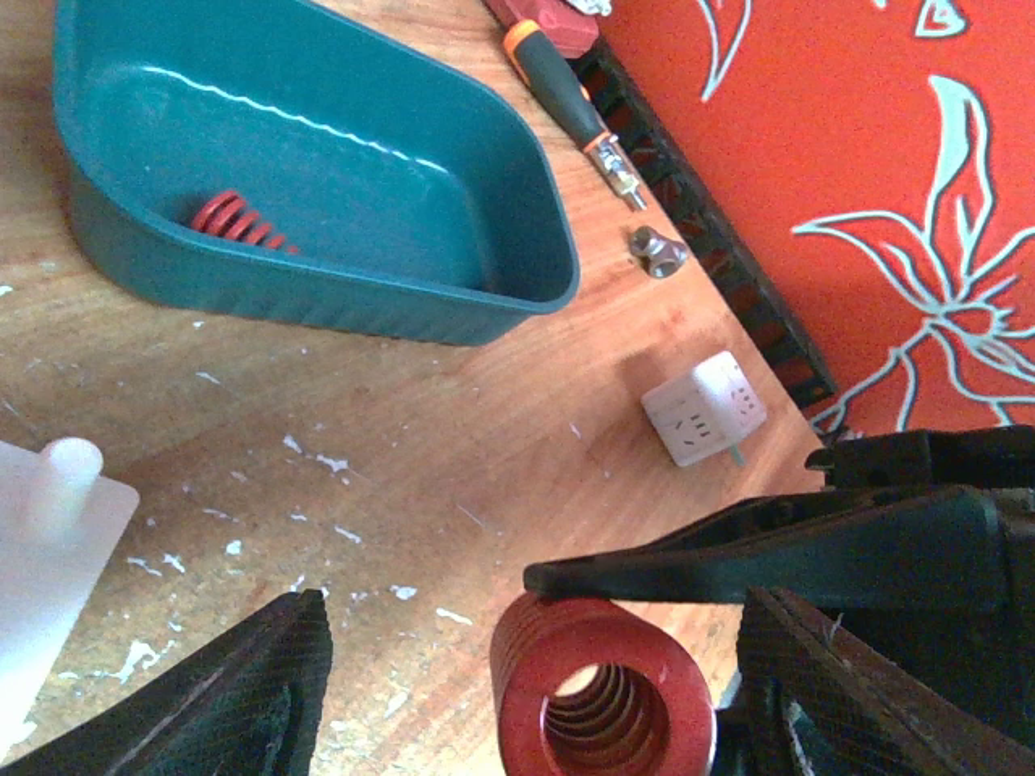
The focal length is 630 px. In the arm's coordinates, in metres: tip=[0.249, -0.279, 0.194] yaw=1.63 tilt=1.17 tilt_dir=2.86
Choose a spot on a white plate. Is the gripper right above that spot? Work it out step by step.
White plate: pixel (29, 607)
Going straight down, the gripper lands at: (533, 617)
Error right in the picture ≈ -0.064 m
Error up in the picture ≈ 0.028 m
Picture right, in the arm's axes = (cos(yaw), sin(yaw)) = (cos(1.63), sin(1.63)) = (-0.059, 0.998)
Picture up, in the arm's axes = (-sin(yaw), cos(yaw)) = (-0.998, -0.059)
Move = error right × picture right + error up × picture up = -0.064 × (-0.059, 0.998) + 0.028 × (-0.998, -0.059) = (-0.024, -0.066) m
Target = tip + move = (0.249, -0.279) + (-0.024, -0.066) = (0.225, -0.345) m
Length of the move = √((-0.024)² + (-0.066)²) = 0.070 m
Lined up (within 0.02 m)? 0.070 ≥ 0.02, so no
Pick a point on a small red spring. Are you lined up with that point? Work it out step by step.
Small red spring: pixel (241, 217)
Going straight down, the gripper lands at: (533, 617)
Error right in the picture ≈ -0.051 m
Error up in the picture ≈ 0.192 m
Picture right, in the arm's axes = (cos(yaw), sin(yaw)) = (cos(1.63), sin(1.63)) = (-0.059, 0.998)
Picture up, in the arm's axes = (-sin(yaw), cos(yaw)) = (-0.998, -0.059)
Move = error right × picture right + error up × picture up = -0.051 × (-0.059, 0.998) + 0.192 × (-0.998, -0.059) = (-0.189, -0.062) m
Target = tip + move = (0.249, -0.279) + (-0.189, -0.062) = (0.060, -0.341) m
Length of the move = √((-0.189)² + (-0.062)²) = 0.199 m
Lined up (within 0.02 m)? 0.199 ≥ 0.02, so no
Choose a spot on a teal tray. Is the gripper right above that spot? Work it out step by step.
Teal tray: pixel (372, 299)
Going straight down, the gripper lands at: (533, 617)
Error right in the picture ≈ 0.009 m (as if seen from straight overhead; perspective puts the point's pixel left of the landing spot)
Error up in the picture ≈ 0.167 m
Picture right, in the arm's axes = (cos(yaw), sin(yaw)) = (cos(1.63), sin(1.63)) = (-0.059, 0.998)
Picture up, in the arm's axes = (-sin(yaw), cos(yaw)) = (-0.998, -0.059)
Move = error right × picture right + error up × picture up = 0.009 × (-0.059, 0.998) + 0.167 × (-0.998, -0.059) = (-0.167, -0.001) m
Target = tip + move = (0.249, -0.279) + (-0.167, -0.001) = (0.082, -0.280) m
Length of the move = √((-0.167)² + (-0.001)²) = 0.167 m
Lined up (within 0.02 m)? 0.167 ≥ 0.02, so no
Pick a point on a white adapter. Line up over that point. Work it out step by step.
White adapter: pixel (704, 409)
Going straight down, the gripper lands at: (533, 617)
Error right in the picture ≈ 0.242 m
Error up in the picture ≈ 0.204 m
Picture right, in the arm's axes = (cos(yaw), sin(yaw)) = (cos(1.63), sin(1.63)) = (-0.059, 0.998)
Picture up, in the arm's axes = (-sin(yaw), cos(yaw)) = (-0.998, -0.059)
Move = error right × picture right + error up × picture up = 0.242 × (-0.059, 0.998) + 0.204 × (-0.998, -0.059) = (-0.218, 0.229) m
Target = tip + move = (0.249, -0.279) + (-0.218, 0.229) = (0.031, -0.050) m
Length of the move = √((-0.218)² + 0.229²) = 0.316 m
Lined up to begin with (within 0.02 m)? 0.316 ≥ 0.02, so no
